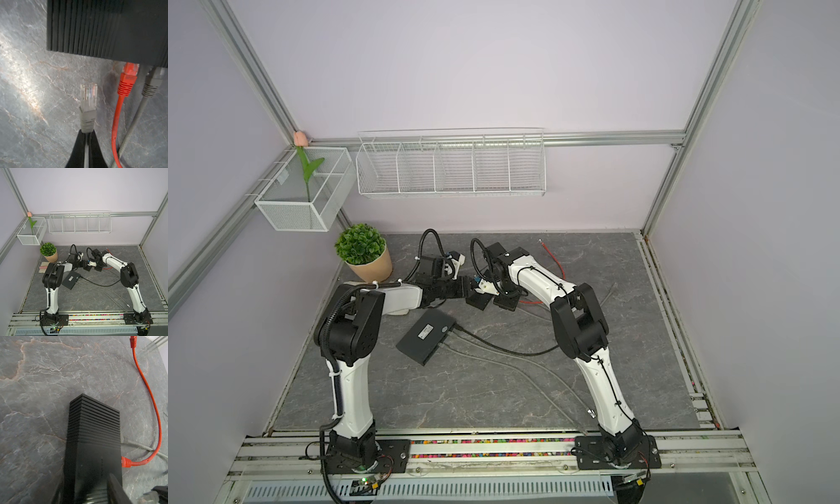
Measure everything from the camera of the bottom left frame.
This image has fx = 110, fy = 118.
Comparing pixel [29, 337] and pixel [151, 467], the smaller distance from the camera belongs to pixel [29, 337].
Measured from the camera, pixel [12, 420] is 10 centimetres away.
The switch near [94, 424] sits 12 centimetres from the camera.
